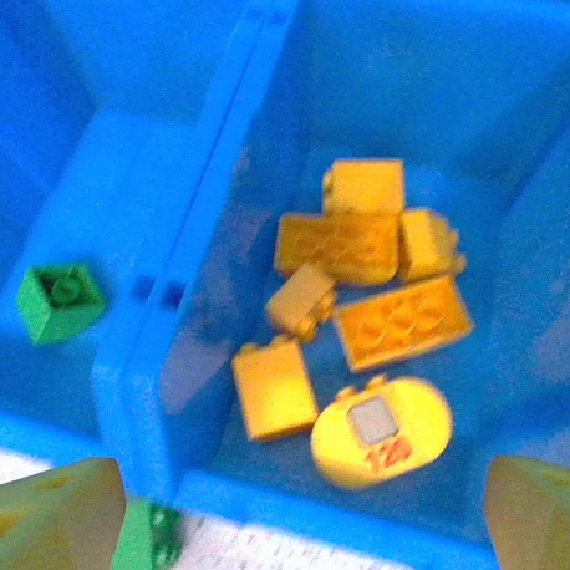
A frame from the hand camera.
<question>are your jaws right of the green hollow brick located at <60, 299>? True or false?</question>
<answer>true</answer>
<question>Left or right in the image: which way should the orange lego located at <408, 321> be moved to line up with the gripper?</question>
<answer>left</answer>
<question>Does a forward translation of 200 millimetres leave the gripper's fingertips short of the point level with the orange lego located at <408, 321>? True or false?</question>
<answer>false</answer>
